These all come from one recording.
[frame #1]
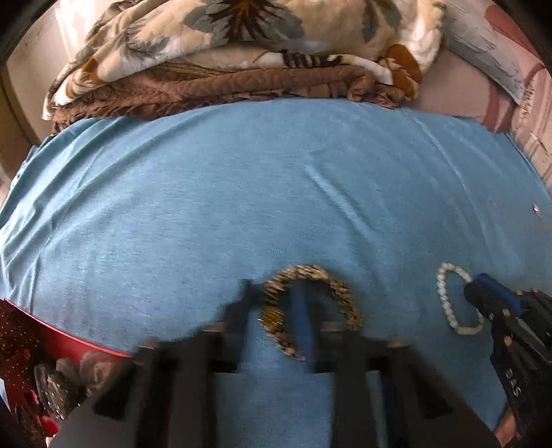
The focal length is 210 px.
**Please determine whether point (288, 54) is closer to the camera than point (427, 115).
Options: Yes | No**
Yes

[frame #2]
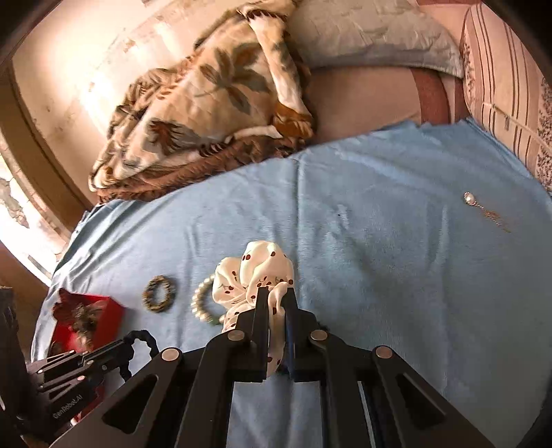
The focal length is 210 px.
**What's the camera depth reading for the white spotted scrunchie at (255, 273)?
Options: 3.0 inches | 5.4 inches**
5.4 inches

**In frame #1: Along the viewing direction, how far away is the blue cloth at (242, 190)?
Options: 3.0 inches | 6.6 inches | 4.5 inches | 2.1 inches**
6.6 inches

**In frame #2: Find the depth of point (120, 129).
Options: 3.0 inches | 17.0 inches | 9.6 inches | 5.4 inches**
17.0 inches

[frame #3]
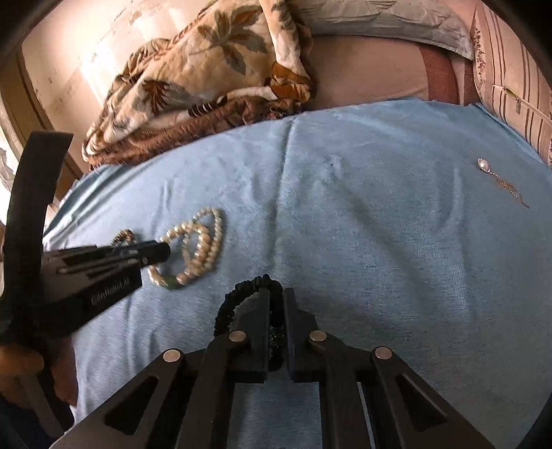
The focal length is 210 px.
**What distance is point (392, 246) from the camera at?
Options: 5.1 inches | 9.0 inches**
5.1 inches

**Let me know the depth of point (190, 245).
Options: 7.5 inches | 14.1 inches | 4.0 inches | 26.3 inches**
7.5 inches

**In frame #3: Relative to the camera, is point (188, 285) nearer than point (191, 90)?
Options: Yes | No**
Yes

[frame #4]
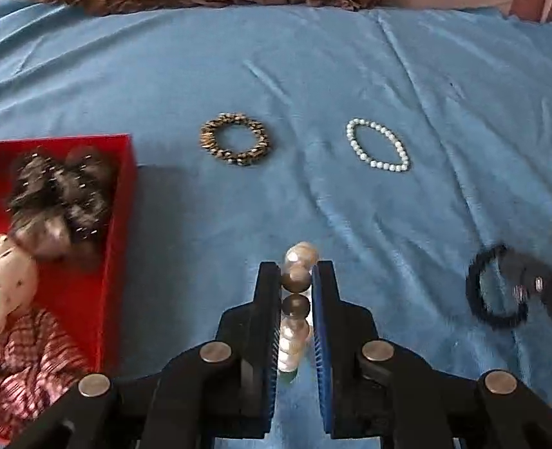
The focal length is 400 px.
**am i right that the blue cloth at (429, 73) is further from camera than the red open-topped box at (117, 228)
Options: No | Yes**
Yes

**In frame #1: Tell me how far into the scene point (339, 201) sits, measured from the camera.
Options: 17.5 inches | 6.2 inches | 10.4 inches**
6.2 inches

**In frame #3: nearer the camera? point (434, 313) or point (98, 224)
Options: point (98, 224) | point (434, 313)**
point (434, 313)

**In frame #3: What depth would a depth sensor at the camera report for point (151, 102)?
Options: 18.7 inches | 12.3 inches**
12.3 inches

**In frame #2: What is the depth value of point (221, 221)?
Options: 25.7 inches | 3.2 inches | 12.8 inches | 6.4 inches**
12.8 inches

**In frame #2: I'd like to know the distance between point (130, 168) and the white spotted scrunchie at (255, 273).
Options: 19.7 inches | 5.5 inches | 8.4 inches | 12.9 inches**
19.7 inches

